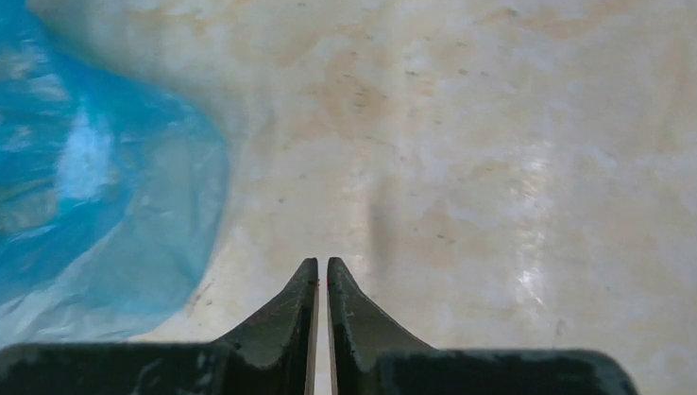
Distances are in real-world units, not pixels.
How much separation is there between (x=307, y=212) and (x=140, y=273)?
0.363 feet

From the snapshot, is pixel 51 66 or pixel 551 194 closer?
pixel 551 194

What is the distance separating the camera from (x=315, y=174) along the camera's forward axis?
21.7cm

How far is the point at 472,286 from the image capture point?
207 millimetres

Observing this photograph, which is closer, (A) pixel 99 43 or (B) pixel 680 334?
(B) pixel 680 334

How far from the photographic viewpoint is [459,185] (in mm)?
203

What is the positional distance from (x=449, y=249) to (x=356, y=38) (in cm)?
11.5

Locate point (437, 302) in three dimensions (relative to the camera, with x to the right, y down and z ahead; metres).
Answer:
(0.046, 0.055, 0.212)

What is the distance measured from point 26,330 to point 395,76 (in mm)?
254

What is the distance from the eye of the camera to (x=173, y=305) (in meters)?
0.24

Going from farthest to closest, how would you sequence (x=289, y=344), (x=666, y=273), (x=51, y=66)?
(x=51, y=66) → (x=666, y=273) → (x=289, y=344)

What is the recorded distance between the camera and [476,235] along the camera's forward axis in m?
0.20

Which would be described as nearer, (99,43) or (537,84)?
(537,84)

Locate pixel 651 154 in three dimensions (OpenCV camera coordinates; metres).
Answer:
(0.134, -0.019, 0.185)

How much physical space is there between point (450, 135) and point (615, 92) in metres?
0.07

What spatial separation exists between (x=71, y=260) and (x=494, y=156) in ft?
0.79

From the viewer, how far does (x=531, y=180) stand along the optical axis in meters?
0.20

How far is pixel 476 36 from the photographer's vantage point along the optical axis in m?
0.19

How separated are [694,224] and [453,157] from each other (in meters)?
0.11

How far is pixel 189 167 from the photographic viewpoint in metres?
0.23

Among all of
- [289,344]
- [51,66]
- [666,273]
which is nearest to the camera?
[289,344]

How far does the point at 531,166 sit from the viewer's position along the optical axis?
19.5cm

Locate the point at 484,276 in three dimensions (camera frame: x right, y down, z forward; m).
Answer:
(0.068, 0.039, 0.205)
